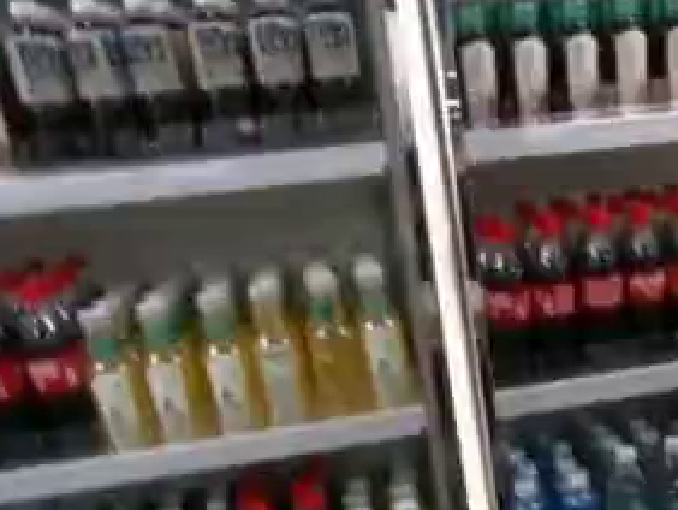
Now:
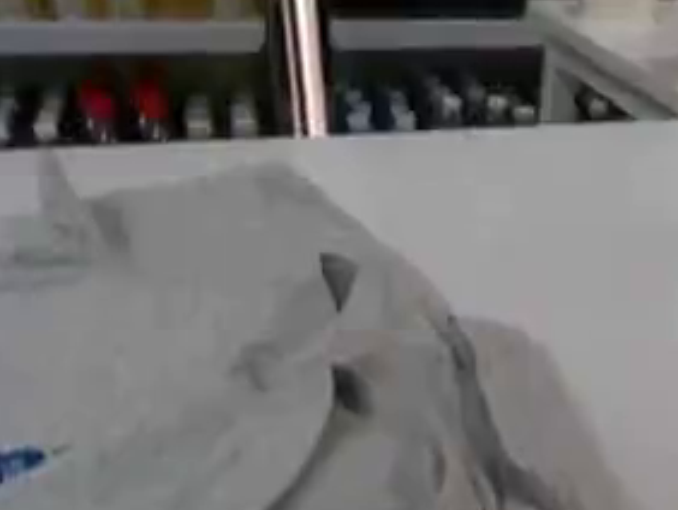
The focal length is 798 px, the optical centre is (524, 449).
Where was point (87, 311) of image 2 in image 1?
out of view
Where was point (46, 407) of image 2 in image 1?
out of view
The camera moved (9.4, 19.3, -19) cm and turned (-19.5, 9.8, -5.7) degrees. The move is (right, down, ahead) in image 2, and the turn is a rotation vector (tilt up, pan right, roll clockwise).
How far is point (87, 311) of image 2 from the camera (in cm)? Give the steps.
In image 1: out of view, so can't triangulate
Estimated depth ~ 39.5 cm
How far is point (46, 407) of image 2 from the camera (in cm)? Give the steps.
In image 1: out of view, so can't triangulate
Estimated depth ~ 33.3 cm
